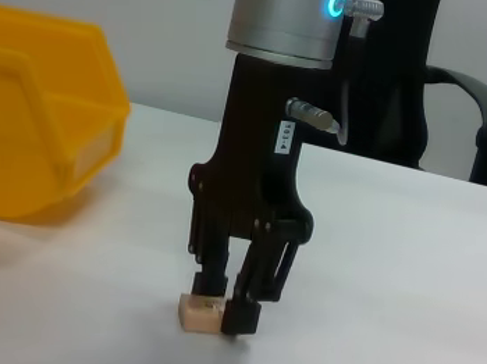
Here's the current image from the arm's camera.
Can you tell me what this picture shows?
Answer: A black and silver robot gripper is reaching down to a small tan block on a white surface, with a yellow plastic bin off to the left.
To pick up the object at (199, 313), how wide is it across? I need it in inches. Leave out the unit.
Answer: 0.9
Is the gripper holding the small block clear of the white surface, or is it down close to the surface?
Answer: Down close to the surface.
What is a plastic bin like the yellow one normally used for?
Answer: It is normally used for storing or sorting small items.
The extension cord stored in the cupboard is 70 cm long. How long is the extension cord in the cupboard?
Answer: The extension cord is 70 cm long.
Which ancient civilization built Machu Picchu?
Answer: Machu Picchu was built by the Inca.
